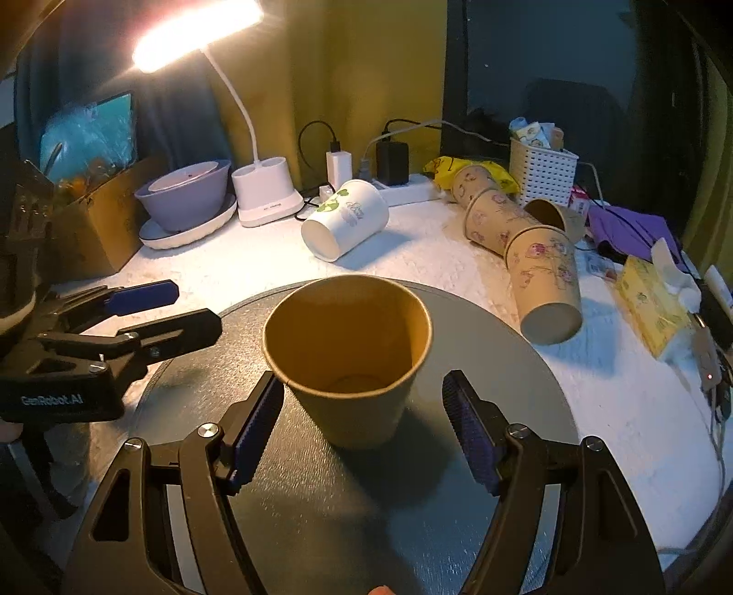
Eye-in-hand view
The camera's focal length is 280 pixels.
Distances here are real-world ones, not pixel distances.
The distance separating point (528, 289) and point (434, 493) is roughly 16 centimetres.
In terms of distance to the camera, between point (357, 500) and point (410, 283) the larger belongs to point (410, 283).
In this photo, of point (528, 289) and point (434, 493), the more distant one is point (528, 289).
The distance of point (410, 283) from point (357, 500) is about 19 centimetres.
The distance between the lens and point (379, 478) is 14 centimetres.
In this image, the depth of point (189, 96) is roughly 31 centimetres.
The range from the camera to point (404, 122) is 38 centimetres.
